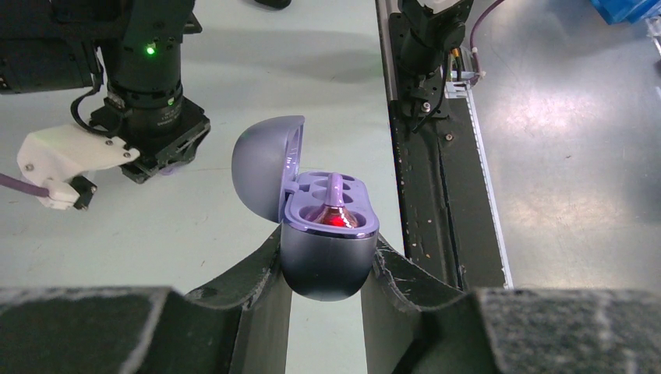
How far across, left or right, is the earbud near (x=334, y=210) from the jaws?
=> 2 mm to the right
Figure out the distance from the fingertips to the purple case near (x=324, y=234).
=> Roughly 66 mm
